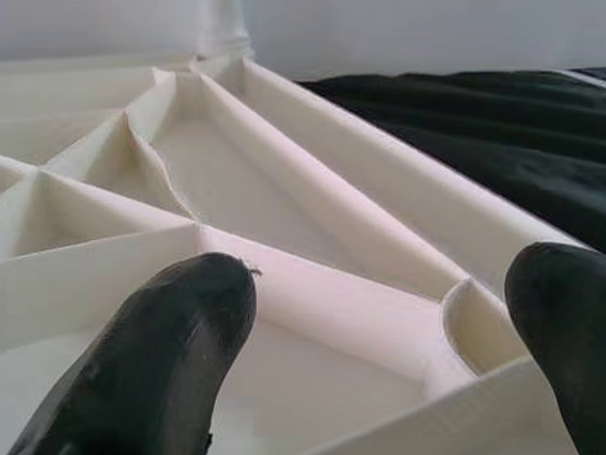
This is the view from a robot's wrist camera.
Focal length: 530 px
<question>Can you measure the surface at (167, 226) to the surface at (244, 176), in m? Leave out the unit.</question>
<answer>0.096</answer>
<question>What is the depth value of the surface at (555, 203), in m? Leave out the unit.</question>
<answer>0.310</answer>
<question>What distance separates the surface at (337, 328) from the camera, in m? Leave out the unit.</question>
<answer>0.187</answer>
<question>How far back from the lens is the surface at (462, 145), in m? Leave out the unit.</question>
<answer>0.390</answer>
